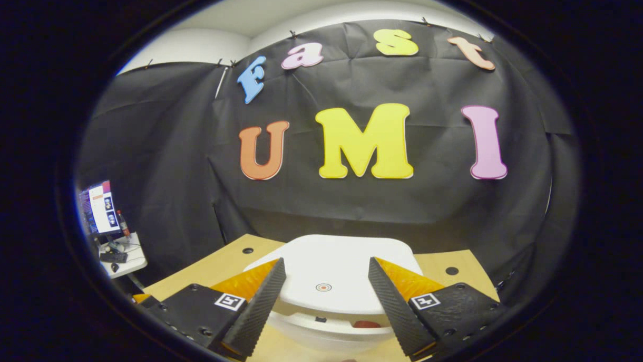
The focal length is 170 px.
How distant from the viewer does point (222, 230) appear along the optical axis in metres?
0.971

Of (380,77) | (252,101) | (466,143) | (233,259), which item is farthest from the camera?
(252,101)

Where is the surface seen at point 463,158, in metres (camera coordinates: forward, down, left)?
(0.410, -0.097, -0.473)

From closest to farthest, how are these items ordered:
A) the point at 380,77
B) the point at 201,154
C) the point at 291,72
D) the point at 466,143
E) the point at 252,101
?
the point at 466,143 → the point at 380,77 → the point at 291,72 → the point at 252,101 → the point at 201,154

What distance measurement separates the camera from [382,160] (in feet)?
1.793

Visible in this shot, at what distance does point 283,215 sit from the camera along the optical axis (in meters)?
0.743

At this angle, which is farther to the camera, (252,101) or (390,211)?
(252,101)

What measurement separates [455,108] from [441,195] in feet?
1.196

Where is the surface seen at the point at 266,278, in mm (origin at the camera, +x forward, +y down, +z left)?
(91, 74, 38)

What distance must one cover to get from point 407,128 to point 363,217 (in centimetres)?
39.6

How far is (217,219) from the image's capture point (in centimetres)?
95.3

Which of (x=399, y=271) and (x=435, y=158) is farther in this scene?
(x=435, y=158)

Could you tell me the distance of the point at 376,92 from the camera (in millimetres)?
518

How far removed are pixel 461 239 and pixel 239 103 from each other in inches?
52.99

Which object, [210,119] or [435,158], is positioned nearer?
[435,158]

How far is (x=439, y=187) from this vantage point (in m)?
0.466

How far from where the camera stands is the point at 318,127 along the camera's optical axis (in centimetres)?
62.9

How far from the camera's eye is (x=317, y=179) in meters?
0.656

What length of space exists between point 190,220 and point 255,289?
1067mm

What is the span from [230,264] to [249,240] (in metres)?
0.234

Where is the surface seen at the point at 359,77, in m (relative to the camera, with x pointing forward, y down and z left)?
(0.532, -0.466, -0.143)

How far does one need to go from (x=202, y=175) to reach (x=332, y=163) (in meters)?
0.836

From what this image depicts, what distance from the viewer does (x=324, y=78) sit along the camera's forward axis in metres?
0.591
